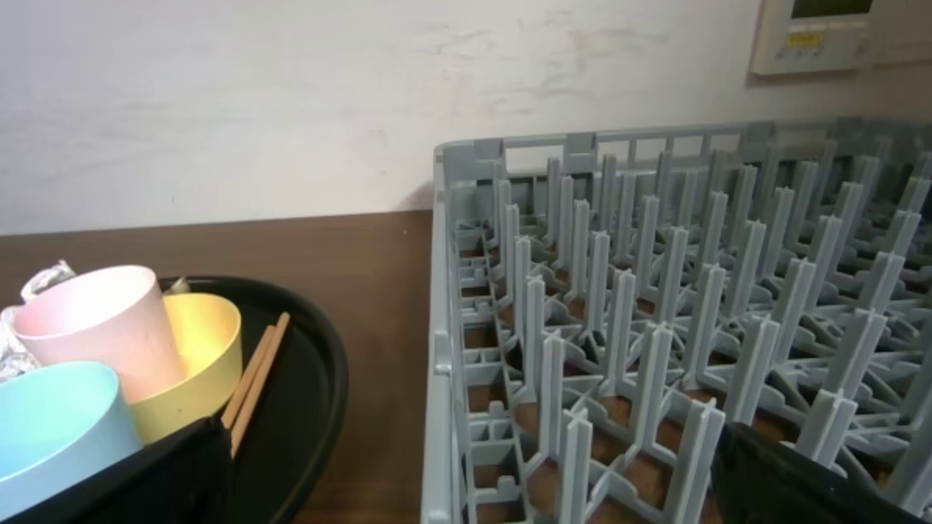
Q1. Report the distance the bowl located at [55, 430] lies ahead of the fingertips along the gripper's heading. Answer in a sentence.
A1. Counting only the direction the gripper points, the bowl located at [55, 430] is ahead of the jaw tips by 12.4 centimeters.

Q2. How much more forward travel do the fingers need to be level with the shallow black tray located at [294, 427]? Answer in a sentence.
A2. Only counting the approach direction, the shallow black tray located at [294, 427] is forward of the fingertip plane by 17.6 centimeters.

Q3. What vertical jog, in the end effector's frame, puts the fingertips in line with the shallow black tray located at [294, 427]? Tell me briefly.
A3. The gripper should go 16.0 centimeters down.

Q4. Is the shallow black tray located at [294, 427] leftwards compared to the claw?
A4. Yes.

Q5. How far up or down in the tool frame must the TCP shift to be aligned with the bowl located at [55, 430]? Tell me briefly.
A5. Move the gripper 11.5 centimeters down.

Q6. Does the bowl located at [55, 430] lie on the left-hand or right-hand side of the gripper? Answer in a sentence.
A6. With the gripper as reference, the bowl located at [55, 430] sits to the left.

